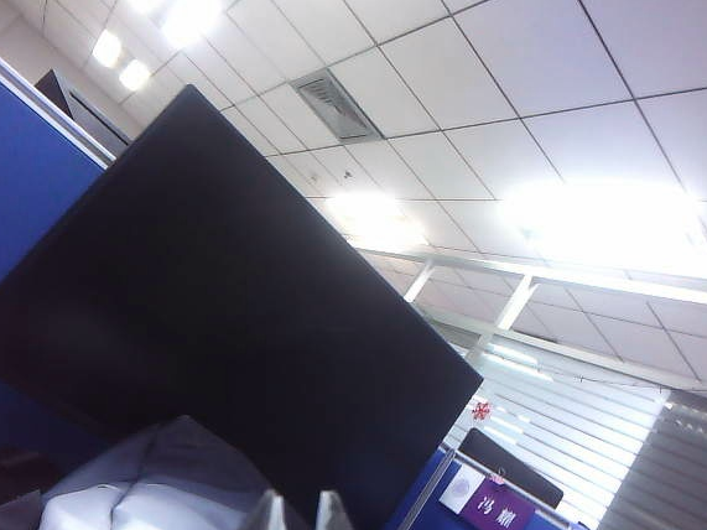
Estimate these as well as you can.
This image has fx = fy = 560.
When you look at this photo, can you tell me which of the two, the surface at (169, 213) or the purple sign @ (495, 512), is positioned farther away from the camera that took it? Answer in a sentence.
Of the surface at (169, 213) and the purple sign @ (495, 512), the one sitting further away is the purple sign @ (495, 512).
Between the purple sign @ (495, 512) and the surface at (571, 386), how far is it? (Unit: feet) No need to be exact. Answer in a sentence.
The purple sign @ (495, 512) lies at a distance from the surface at (571, 386) of about 7 feet.
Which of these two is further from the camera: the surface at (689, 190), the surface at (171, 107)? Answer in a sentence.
From the camera's viewpoint, the farther of the surface at (689, 190) and the surface at (171, 107) is the surface at (689, 190).
